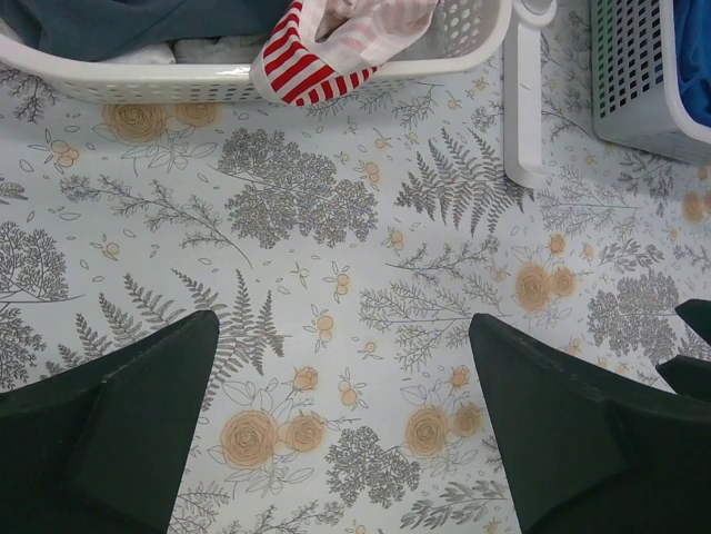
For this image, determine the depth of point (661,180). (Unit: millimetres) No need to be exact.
About 506 millimetres from the camera.
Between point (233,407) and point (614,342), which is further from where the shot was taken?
That's point (614,342).
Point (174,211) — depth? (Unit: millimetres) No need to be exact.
300 millimetres from the camera.
